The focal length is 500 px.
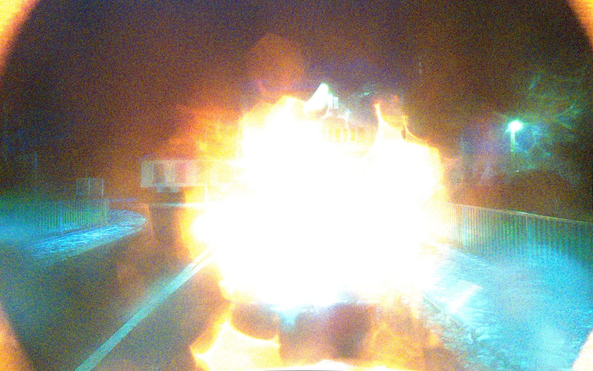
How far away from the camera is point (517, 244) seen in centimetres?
807

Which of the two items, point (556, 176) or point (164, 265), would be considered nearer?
point (164, 265)

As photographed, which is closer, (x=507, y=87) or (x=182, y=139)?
(x=507, y=87)

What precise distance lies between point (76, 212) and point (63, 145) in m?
54.4

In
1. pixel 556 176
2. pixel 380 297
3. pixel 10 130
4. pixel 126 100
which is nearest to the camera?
pixel 380 297

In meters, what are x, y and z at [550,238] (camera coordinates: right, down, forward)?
(3.47, 0.74, 6.96)

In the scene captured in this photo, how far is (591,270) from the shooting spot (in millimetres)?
5933

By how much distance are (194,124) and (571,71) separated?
54089mm

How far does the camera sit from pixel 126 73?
2950 inches

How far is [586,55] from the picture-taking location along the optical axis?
43.1 ft

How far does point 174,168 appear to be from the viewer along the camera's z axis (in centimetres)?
5051

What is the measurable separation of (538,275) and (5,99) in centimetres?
2218

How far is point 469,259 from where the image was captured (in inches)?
363

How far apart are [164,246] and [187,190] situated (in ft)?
121

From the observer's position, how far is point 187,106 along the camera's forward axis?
7065 cm

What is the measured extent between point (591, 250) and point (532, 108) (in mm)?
13048

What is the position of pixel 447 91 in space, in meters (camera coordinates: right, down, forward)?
(3.72, -2.22, 12.70)

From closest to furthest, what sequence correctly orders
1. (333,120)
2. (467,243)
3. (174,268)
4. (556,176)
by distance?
1. (174,268)
2. (467,243)
3. (556,176)
4. (333,120)

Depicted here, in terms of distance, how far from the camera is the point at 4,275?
8.42 m

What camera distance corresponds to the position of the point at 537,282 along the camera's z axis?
7082 mm

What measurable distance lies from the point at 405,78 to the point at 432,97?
42.5 ft

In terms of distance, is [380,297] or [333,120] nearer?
[380,297]

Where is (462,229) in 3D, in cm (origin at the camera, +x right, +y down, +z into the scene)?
(348, 96, 1075)
